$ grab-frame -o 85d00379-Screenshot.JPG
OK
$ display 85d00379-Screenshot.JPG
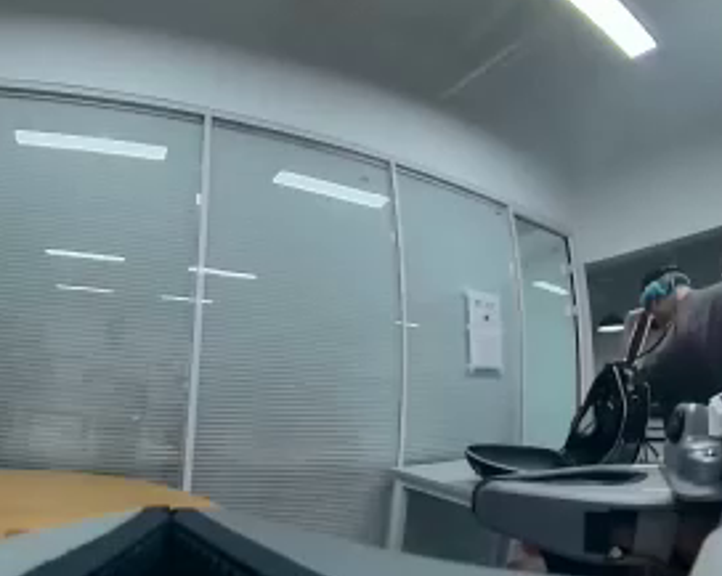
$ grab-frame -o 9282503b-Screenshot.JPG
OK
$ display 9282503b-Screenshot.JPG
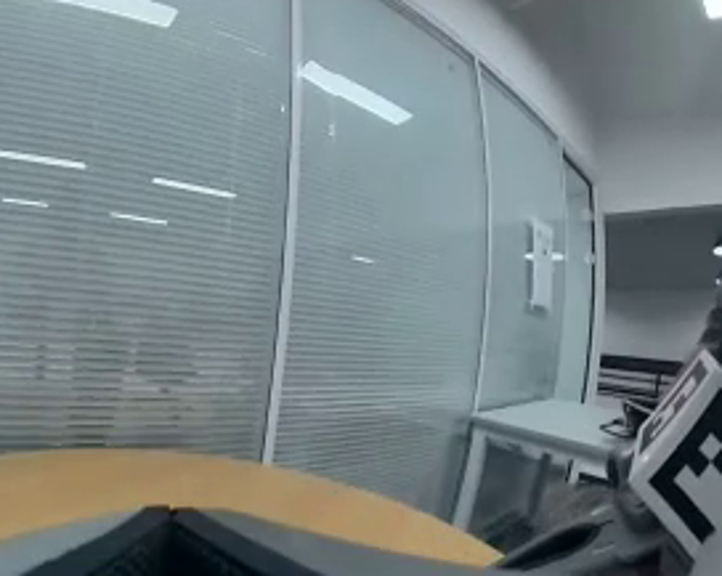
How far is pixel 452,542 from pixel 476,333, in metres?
1.31 m
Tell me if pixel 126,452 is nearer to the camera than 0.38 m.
no
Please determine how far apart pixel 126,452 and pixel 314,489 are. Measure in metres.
0.41 m
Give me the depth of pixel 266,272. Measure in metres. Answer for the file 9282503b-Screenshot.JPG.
1.07 m
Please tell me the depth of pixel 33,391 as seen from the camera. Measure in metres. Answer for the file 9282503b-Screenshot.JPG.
0.62 m
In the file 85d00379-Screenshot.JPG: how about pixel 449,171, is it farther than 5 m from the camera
no
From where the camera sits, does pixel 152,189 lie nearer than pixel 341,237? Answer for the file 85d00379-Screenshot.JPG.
yes
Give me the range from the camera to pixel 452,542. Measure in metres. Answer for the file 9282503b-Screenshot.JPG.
0.63 m
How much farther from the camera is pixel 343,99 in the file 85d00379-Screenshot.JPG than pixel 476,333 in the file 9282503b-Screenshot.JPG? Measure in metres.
0.51 m
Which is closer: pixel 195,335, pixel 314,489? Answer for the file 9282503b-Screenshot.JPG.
pixel 314,489
